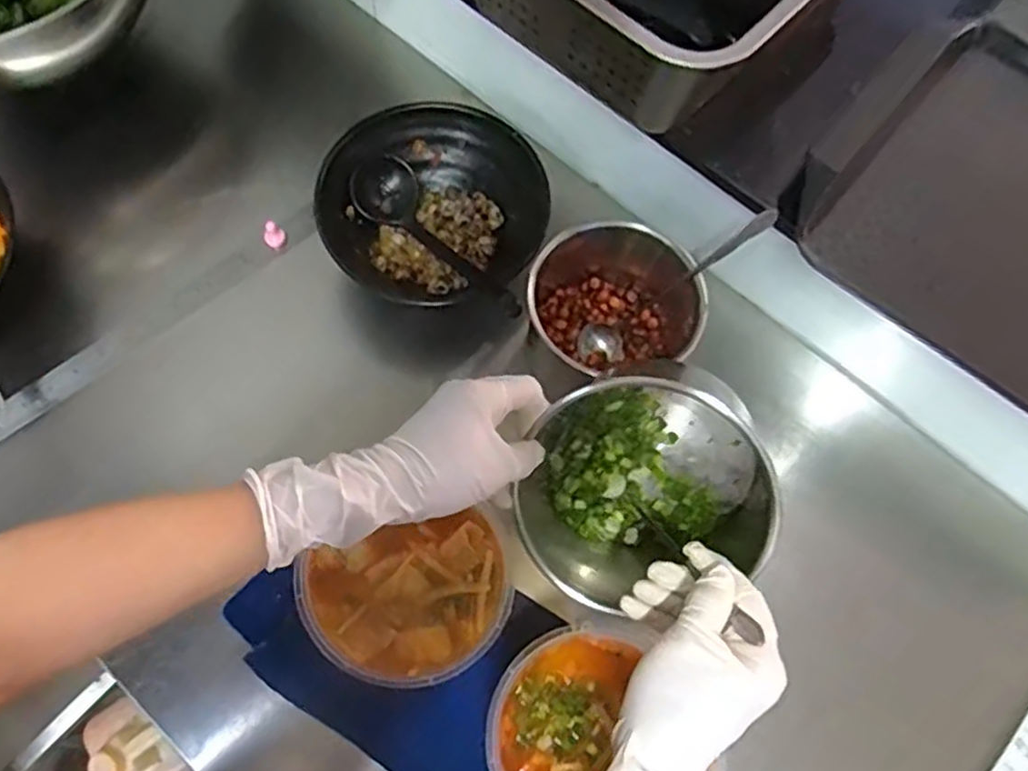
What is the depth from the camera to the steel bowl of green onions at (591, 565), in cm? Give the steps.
Edges: (510, 495), (780, 495)
Real size across the line of sight ≈ 19.9 cm
Apparent size = 780 - 510 = 270 px
Focal length ≈ 710 px
Depth = focal length * real size / apparent size = 710 * 19.9 / 270 = 52.3 cm
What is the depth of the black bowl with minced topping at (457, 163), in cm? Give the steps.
Edges: (312, 204), (551, 204)
Real size across the line of sight ≈ 20.9 cm
Apparent size = 551 - 312 = 239 px
Depth = focal length * real size / apparent size = 710 * 20.9 / 239 = 62.1 cm
